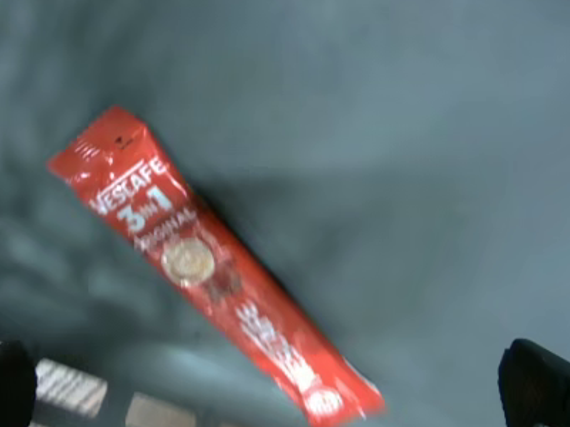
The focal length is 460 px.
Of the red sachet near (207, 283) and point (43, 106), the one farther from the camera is the red sachet near (207, 283).
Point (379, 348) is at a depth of 183 mm.
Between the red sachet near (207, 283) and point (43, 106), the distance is 77 mm.
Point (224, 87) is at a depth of 135 mm.
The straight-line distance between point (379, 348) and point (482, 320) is 40 mm.
